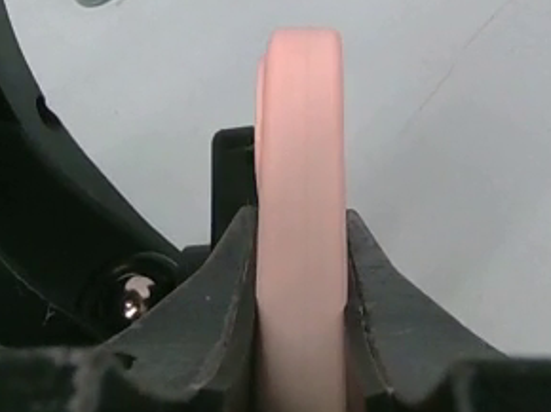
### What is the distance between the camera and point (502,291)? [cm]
Roughly 34.7 centimeters from the viewpoint.

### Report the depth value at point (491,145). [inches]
Point (491,145) sits about 15.3 inches away.

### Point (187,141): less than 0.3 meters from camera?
No.

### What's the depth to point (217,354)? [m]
Its depth is about 0.081 meters.

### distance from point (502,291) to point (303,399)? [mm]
~269 millimeters

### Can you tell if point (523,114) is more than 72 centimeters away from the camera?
No.

